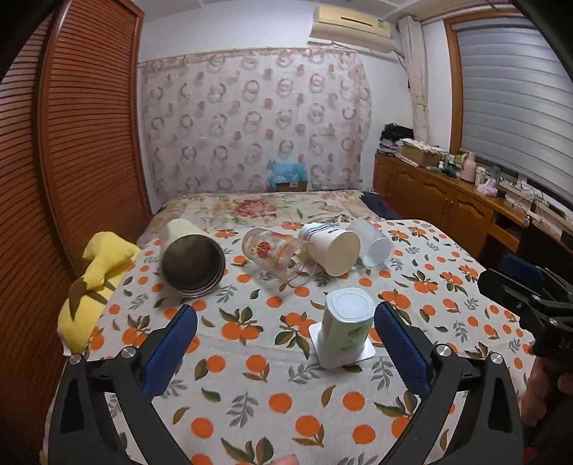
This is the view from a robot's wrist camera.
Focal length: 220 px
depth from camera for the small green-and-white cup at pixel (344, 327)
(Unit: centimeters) 17 cm
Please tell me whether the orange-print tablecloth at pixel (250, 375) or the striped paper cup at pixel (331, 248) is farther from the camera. the striped paper cup
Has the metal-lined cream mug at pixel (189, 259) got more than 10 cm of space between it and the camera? yes
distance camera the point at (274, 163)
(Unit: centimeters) 211 cm
